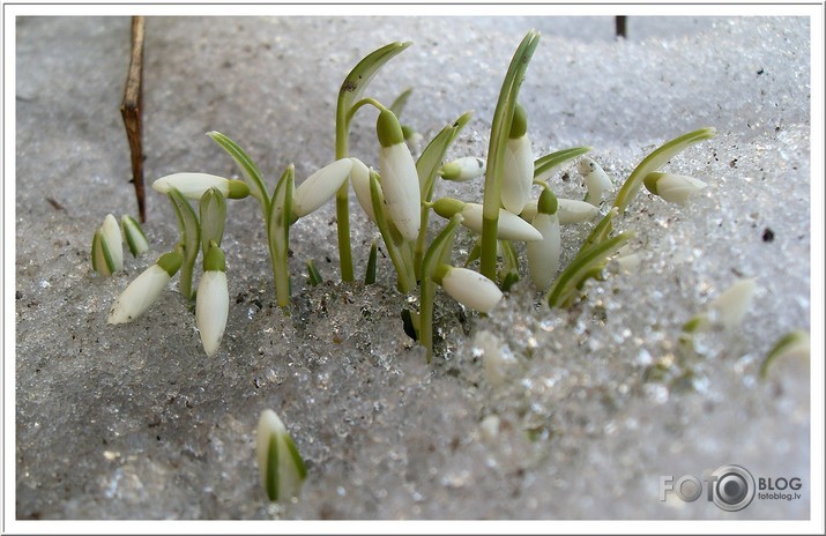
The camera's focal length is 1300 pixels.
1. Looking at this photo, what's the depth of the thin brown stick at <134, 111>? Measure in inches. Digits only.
12.2
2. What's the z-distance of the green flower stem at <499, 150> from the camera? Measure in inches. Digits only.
9.0
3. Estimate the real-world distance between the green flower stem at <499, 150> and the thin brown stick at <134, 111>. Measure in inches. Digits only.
4.6
